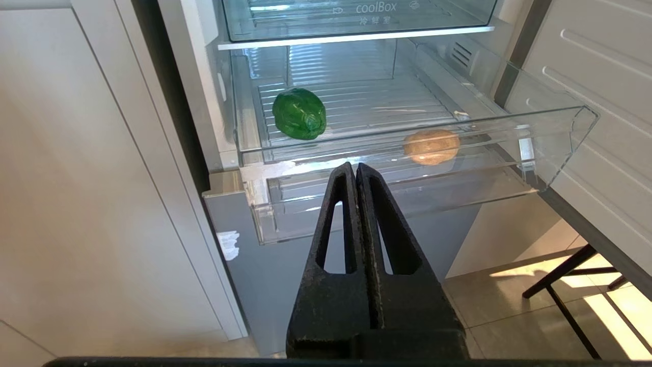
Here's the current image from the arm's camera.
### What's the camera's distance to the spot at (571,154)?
472 millimetres

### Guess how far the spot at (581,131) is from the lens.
449 millimetres

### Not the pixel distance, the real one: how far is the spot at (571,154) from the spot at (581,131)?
38 millimetres

